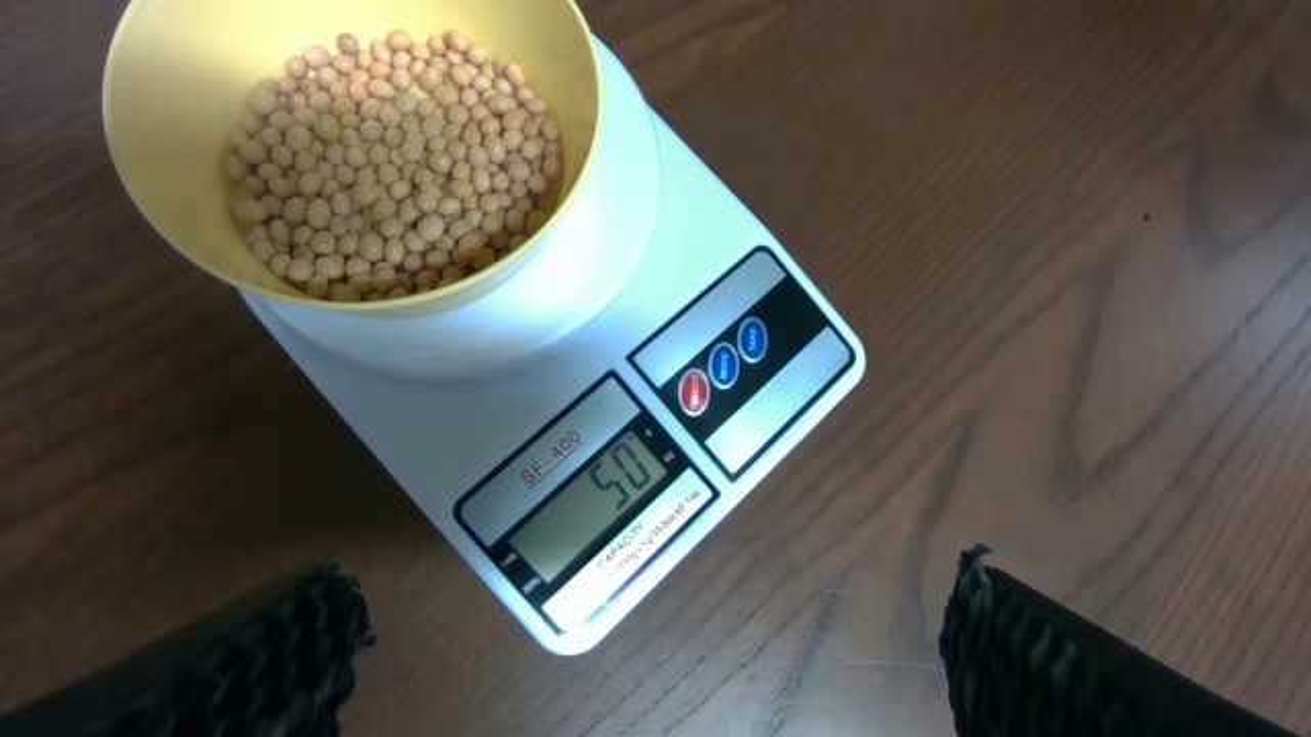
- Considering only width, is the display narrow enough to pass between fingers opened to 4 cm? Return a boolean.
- True
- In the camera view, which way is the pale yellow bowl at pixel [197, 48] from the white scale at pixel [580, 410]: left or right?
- Left
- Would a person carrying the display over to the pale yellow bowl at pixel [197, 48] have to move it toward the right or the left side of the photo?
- Left
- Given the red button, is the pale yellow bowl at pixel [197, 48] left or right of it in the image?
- Left
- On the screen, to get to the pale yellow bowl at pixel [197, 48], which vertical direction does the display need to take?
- Up
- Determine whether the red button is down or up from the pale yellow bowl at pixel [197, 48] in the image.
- Down
